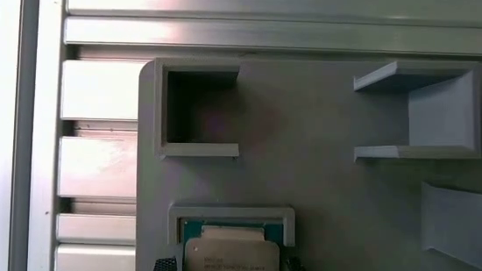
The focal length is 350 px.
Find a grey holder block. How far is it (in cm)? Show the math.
Pixel: (441, 89)
Opposite edges: (417, 61), (417, 158)
Size in pixels = 158 − 61 = 97 px
Physical size ≈ 3.8 cm
Depth = focal length × physical size ÷ size in pixels = 350 × 3.8 ÷ 97 = 13.7 cm
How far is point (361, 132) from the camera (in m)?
0.173
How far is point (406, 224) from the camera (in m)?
0.171
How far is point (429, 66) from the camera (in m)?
0.136
